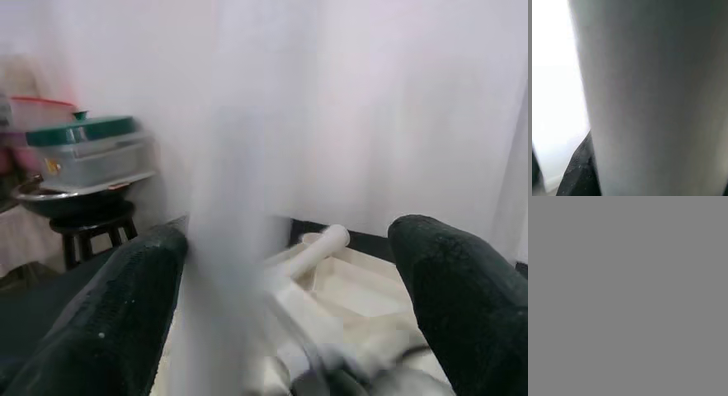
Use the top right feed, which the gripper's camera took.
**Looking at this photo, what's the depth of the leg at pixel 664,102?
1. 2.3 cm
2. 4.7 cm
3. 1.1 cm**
2.

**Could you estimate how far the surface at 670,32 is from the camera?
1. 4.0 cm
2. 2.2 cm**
1.

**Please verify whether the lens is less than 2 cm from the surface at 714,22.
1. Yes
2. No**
2.

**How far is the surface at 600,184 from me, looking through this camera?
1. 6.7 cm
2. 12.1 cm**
1.

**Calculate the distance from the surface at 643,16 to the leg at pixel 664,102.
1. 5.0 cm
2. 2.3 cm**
2.

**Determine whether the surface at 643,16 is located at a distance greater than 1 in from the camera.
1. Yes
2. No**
1.

